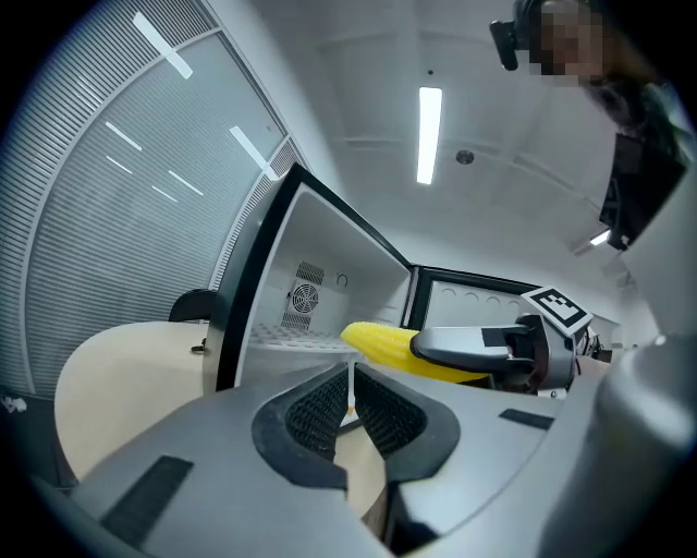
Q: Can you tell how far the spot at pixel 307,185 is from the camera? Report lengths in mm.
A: Around 208 mm.
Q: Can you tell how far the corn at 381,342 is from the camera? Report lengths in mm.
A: Around 152 mm.
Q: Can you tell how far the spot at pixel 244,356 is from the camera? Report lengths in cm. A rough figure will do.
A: Around 17 cm.
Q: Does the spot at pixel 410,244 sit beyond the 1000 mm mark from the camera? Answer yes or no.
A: Yes.
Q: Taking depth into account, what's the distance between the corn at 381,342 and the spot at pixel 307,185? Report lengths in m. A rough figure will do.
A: Around 0.22 m.
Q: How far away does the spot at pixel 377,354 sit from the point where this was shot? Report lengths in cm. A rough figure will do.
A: Around 15 cm.
